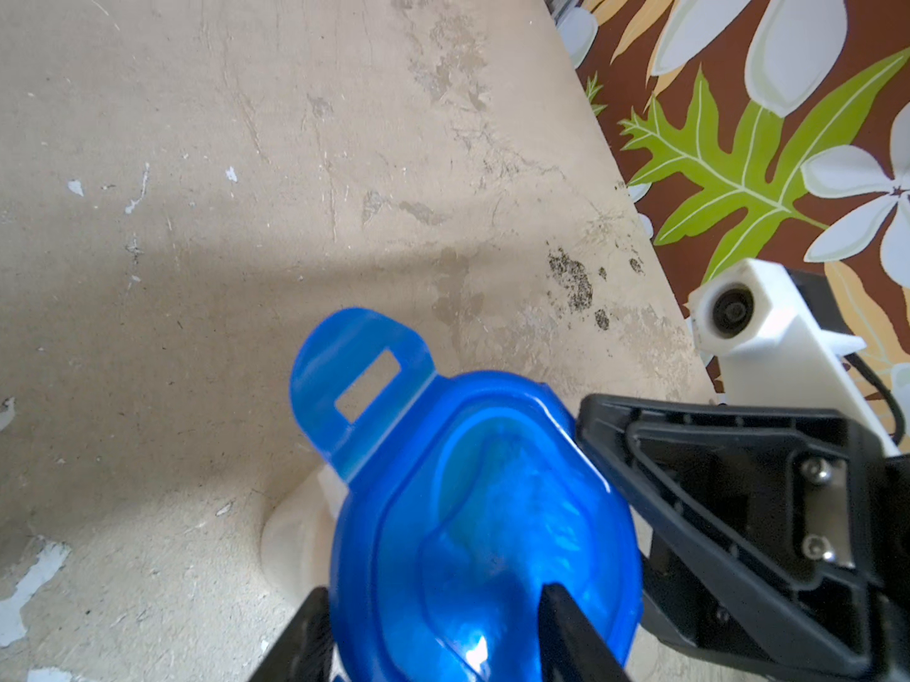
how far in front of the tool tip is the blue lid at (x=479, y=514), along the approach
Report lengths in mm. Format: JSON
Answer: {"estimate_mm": 12}
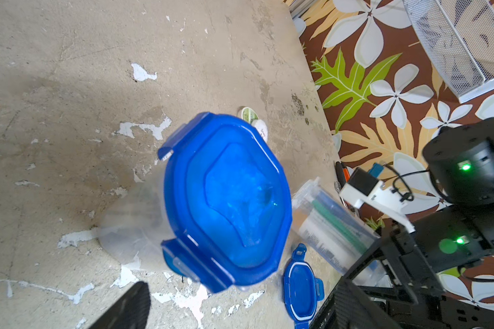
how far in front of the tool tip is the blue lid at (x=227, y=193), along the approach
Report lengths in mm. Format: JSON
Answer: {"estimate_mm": 29}
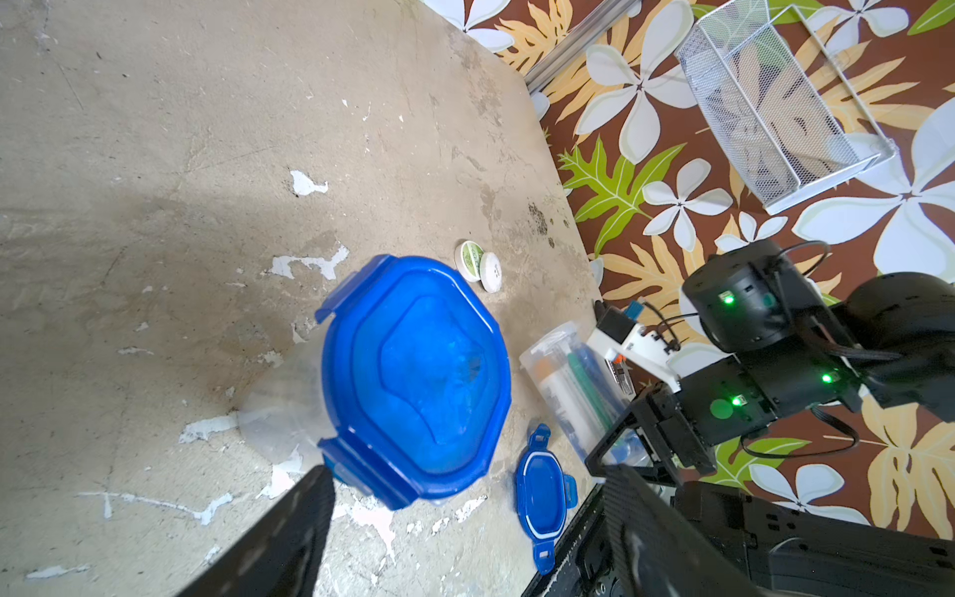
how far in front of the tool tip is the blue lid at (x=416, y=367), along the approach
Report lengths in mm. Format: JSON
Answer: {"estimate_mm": 34}
